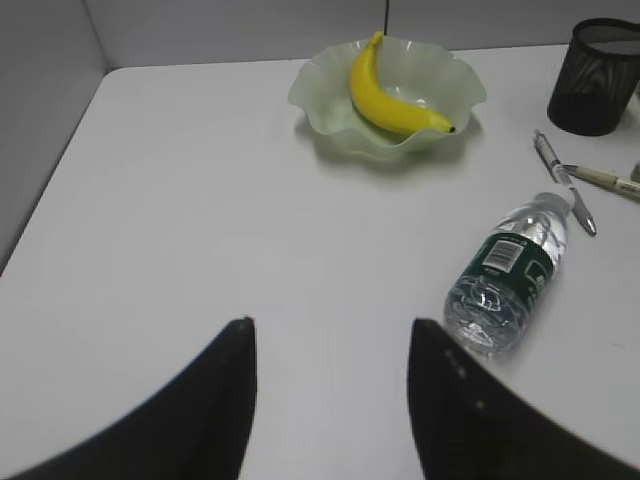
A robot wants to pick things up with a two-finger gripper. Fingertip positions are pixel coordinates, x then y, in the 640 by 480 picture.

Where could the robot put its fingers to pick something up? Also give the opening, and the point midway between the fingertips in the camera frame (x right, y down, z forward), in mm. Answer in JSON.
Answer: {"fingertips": [[483, 227], [574, 269]], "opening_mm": 78, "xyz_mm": [173, 22, 415]}

